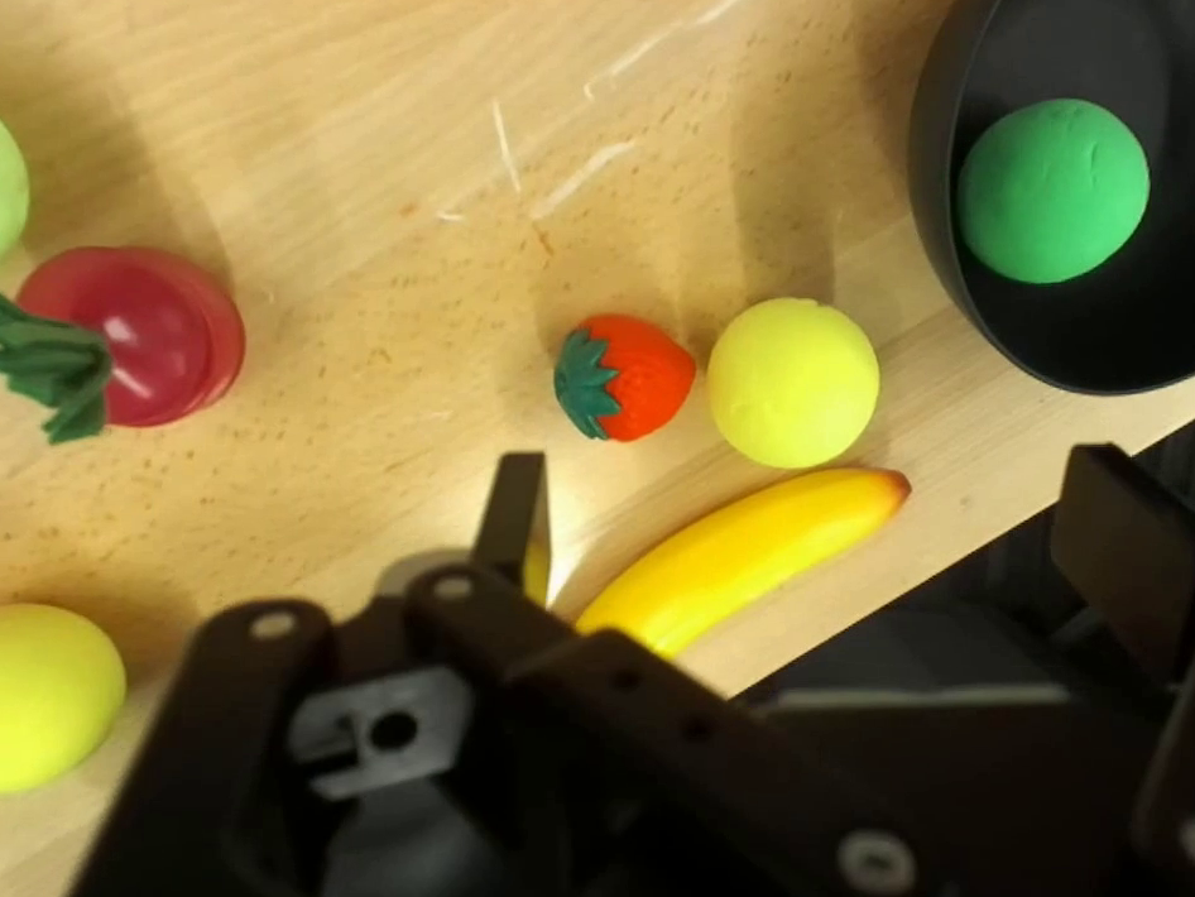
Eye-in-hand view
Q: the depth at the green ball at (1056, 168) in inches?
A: 11.5
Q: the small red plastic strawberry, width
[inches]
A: 1.7
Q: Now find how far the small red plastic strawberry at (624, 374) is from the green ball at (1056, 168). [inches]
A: 5.9
